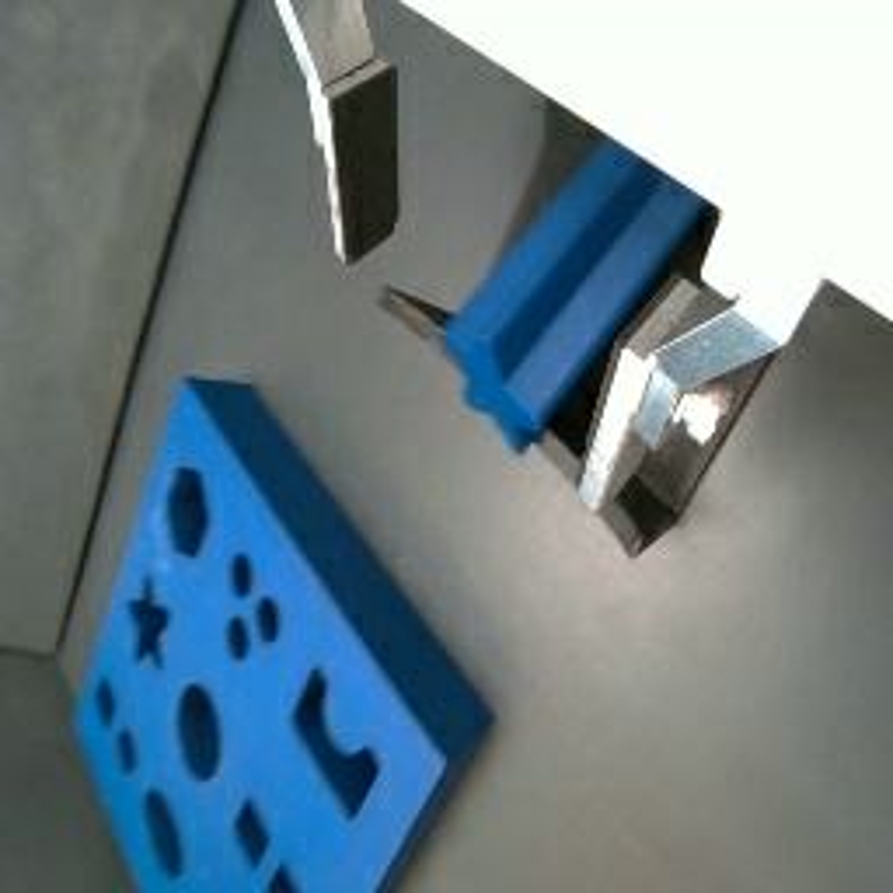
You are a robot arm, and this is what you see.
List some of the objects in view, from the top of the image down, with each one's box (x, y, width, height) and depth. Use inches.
1. metal block holder: [380, 140, 398, 415]; 7.1 in
2. blue shape sorter board: [77, 380, 415, 513]; 11.4 in

